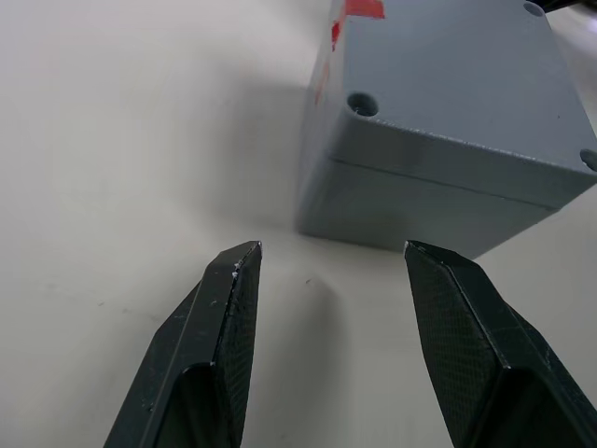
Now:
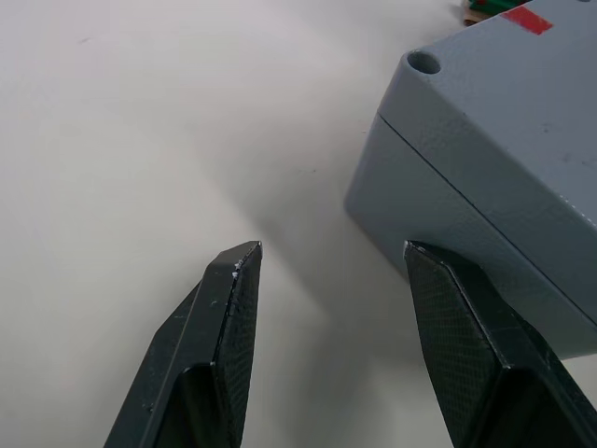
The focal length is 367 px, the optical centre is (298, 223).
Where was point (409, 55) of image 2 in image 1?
moved
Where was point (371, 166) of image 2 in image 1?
moved
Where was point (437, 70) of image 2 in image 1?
moved
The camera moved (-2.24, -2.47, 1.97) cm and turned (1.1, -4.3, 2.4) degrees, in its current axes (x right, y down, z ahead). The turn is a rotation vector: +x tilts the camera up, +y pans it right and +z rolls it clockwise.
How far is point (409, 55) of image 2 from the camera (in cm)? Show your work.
In image 1: it moved, so can't triangulate
Depth by eye ≈ 7.9 cm
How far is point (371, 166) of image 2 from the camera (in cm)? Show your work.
In image 1: it moved, so can't triangulate
Depth by eye ≈ 10.1 cm
